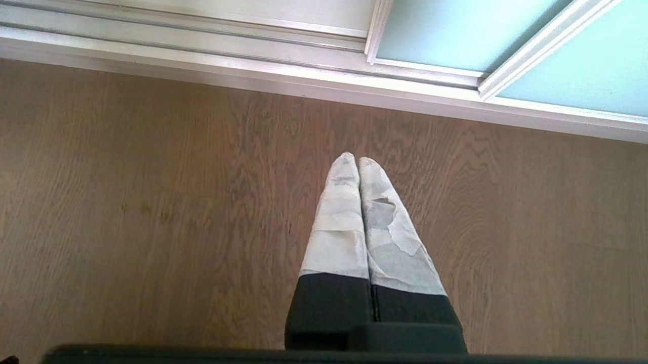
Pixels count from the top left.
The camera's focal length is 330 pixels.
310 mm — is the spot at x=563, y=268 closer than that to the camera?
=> no
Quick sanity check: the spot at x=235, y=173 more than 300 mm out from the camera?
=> yes
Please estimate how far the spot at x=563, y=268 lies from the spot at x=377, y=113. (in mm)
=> 472 mm
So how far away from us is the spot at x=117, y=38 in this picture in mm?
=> 568 mm
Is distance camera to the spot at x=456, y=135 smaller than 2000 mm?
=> yes
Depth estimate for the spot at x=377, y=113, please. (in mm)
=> 636 mm
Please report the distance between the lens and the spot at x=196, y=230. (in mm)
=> 602 mm
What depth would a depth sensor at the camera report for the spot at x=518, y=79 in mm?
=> 483 mm
